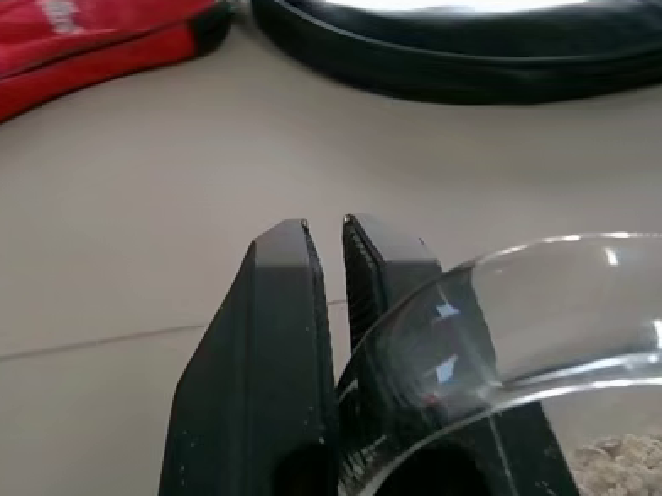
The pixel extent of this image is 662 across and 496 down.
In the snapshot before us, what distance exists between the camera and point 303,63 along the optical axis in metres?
0.305

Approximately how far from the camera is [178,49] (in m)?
0.294

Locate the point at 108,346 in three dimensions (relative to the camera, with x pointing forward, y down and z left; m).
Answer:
(0.163, 0.024, 0.055)

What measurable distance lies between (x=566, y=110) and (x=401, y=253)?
0.735ft

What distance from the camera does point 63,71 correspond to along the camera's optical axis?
0.875 feet

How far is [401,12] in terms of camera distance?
0.292 metres

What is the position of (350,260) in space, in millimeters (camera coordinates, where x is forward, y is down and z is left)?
(96, 2, -3)

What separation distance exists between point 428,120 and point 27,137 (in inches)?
6.18

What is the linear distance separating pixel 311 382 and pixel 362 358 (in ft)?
0.036

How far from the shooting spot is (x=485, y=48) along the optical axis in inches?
11.04

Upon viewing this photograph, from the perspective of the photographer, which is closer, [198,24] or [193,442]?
[193,442]

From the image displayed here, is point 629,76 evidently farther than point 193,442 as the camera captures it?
Yes

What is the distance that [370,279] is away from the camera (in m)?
0.083

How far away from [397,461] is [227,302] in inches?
0.99

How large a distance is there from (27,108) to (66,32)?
4.6 centimetres

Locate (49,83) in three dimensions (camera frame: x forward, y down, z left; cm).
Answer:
(26.2, -6.8, 11.6)

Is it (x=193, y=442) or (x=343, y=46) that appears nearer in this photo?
(x=193, y=442)

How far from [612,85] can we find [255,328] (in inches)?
10.75

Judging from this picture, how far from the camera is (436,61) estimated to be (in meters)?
0.275

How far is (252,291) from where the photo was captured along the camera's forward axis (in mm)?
75

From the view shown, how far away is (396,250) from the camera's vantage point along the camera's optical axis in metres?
0.087
